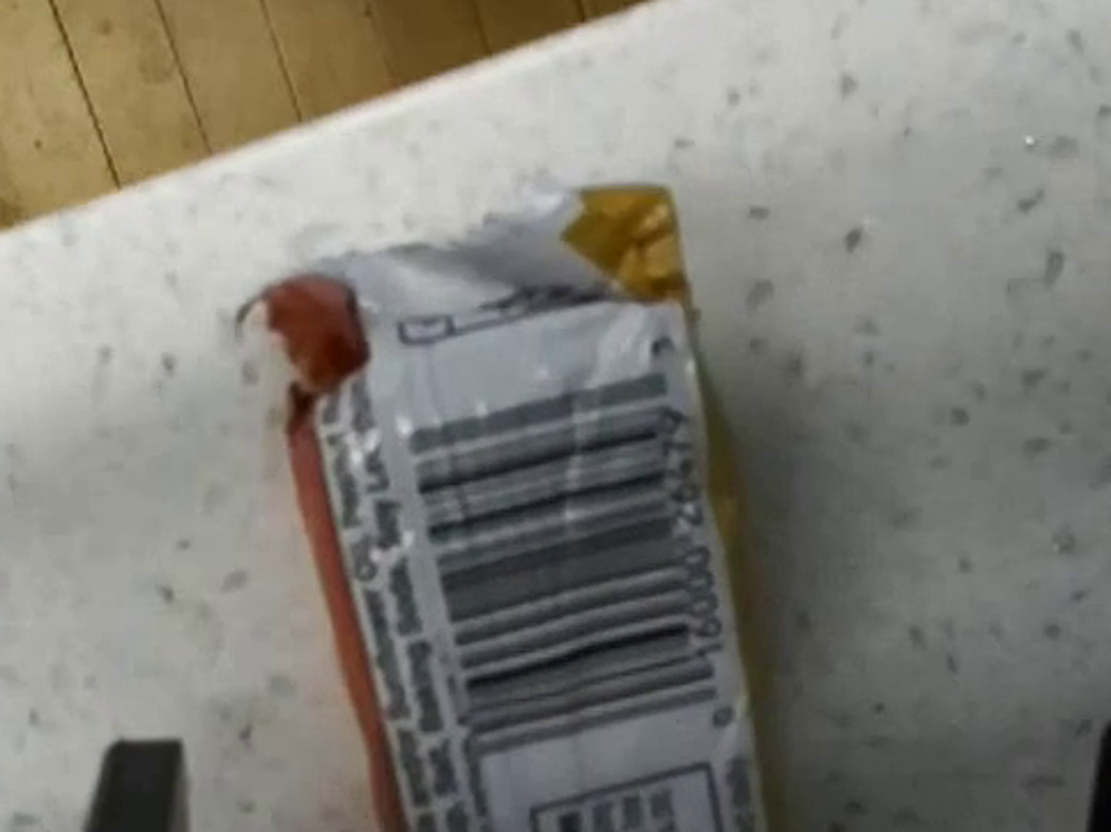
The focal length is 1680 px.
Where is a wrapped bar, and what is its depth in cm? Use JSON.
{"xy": [564, 722], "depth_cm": 15.7}
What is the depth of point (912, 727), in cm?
18.5
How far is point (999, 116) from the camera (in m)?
0.169
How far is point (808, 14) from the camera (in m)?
0.167
